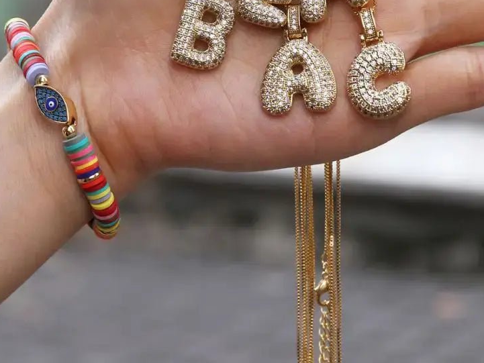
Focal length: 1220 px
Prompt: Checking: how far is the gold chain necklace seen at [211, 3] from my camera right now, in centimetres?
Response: 34.4

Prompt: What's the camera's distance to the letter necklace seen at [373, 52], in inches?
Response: 13.3

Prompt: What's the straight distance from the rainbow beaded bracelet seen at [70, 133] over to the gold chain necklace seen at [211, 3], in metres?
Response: 0.053

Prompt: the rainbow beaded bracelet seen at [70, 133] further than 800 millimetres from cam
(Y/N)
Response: N

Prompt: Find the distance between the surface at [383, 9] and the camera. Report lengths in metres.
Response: 0.349

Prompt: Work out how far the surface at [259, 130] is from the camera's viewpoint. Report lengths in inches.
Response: 13.5

